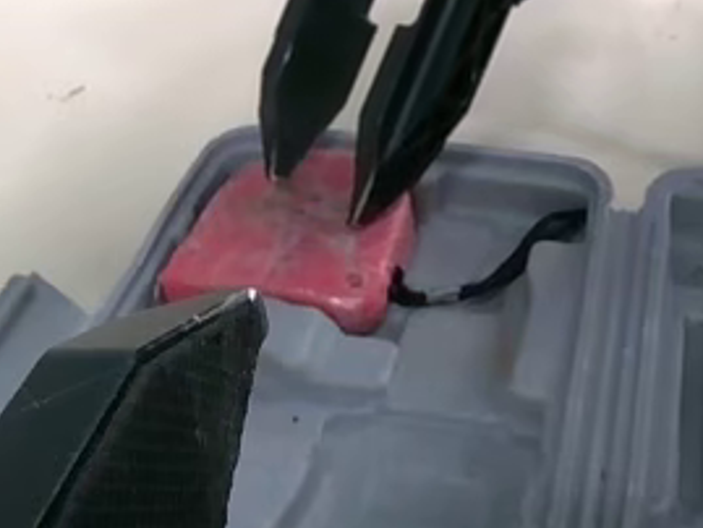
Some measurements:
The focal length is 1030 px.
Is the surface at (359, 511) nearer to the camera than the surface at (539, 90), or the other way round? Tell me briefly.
The nearer one is the surface at (359, 511).
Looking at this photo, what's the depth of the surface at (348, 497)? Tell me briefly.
22.8 cm, roughly.
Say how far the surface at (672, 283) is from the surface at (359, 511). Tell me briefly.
Around 9.7 cm.
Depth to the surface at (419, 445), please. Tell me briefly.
Depth: 23.5 cm.
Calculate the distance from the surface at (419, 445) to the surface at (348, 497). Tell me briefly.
Straight line: 2.0 cm.
